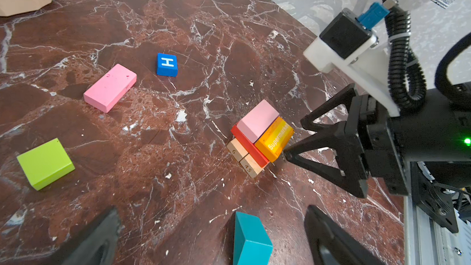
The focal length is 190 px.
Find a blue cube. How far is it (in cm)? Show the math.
Position in the image: (252, 252)
Edges: (234, 244), (272, 246)
Apparent size = sqrt((272 - 234)^2 + (246 - 244)^2) = 38 px
Physical size: about 3.6 cm
Distance from the camera = focal length * physical size / apparent size = 190 * 3.6 / 38 = 18.0 cm
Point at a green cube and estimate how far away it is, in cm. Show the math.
Position in the image: (45, 163)
Edges: (36, 147), (55, 180)
Apparent size = sqrt((55 - 36)^2 + (180 - 147)^2) = 38 px
Physical size: about 3.3 cm
Distance from the camera = focal length * physical size / apparent size = 190 * 3.3 / 38 = 16.5 cm
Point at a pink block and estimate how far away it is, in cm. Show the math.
Position in the image: (103, 95)
Edges: (93, 106), (127, 68)
Apparent size = sqrt((127 - 93)^2 + (106 - 68)^2) = 51 px
Physical size: about 6.2 cm
Distance from the camera = focal length * physical size / apparent size = 190 * 6.2 / 51 = 23.1 cm
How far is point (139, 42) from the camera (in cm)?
31.5
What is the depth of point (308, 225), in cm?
9.2
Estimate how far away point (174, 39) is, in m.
0.35
